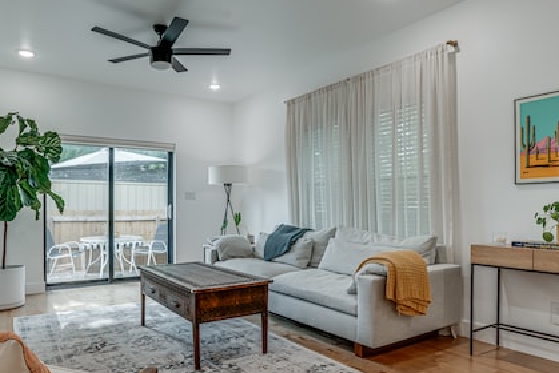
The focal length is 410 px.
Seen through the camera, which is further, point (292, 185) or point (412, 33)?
point (292, 185)

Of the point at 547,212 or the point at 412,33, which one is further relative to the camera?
the point at 412,33

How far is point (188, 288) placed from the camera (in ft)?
8.95

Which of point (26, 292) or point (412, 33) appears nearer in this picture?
point (412, 33)

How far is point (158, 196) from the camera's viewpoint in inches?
240

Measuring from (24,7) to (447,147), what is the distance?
3.79 m

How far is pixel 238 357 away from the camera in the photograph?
2858 millimetres

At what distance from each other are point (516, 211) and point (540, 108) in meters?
0.76

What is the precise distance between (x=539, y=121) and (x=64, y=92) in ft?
16.9

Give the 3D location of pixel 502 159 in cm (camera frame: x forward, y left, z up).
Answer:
(338, -172, 20)

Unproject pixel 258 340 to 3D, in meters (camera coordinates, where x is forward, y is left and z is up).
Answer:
(3.23, 0.18, -1.25)

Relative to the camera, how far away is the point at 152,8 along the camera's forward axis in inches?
137

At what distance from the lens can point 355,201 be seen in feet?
14.4

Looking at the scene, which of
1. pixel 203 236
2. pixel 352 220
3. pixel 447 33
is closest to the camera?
pixel 447 33

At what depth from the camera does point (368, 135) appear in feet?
14.1

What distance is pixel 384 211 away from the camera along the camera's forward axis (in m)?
4.12

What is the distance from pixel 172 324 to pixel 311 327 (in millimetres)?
1249

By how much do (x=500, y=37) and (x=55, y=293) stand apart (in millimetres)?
5359

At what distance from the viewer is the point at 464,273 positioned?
353 cm

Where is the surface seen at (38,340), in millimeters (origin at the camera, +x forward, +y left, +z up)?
(3111, 1973, -1258)

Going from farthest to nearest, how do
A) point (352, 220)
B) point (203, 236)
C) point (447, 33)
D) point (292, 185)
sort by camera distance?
1. point (203, 236)
2. point (292, 185)
3. point (352, 220)
4. point (447, 33)

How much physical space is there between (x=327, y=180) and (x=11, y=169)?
343cm

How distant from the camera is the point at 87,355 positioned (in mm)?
2825
